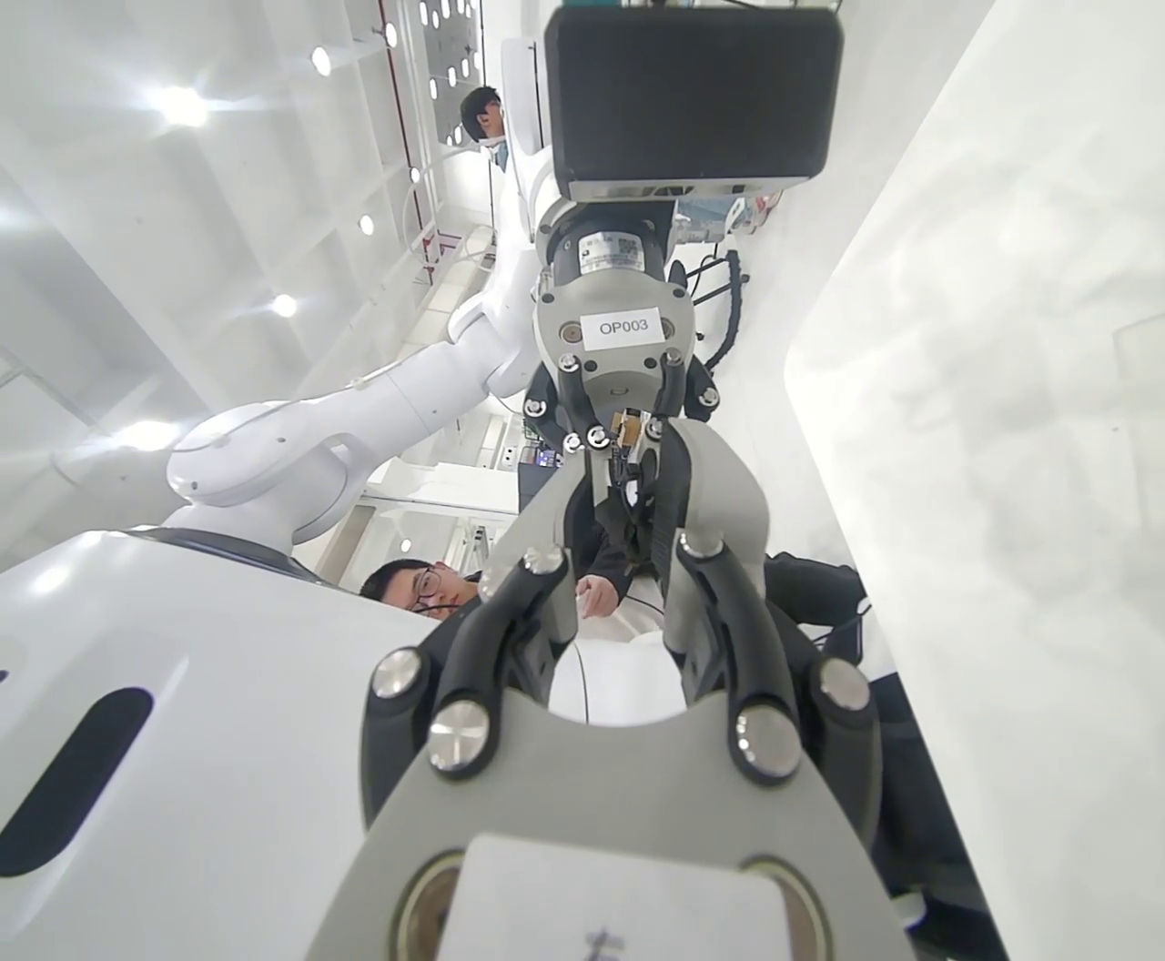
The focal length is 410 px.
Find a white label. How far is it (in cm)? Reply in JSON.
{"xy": [528, 899], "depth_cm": 4.5}
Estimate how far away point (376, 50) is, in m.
4.58
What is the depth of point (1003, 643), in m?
0.22
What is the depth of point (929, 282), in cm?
30.9
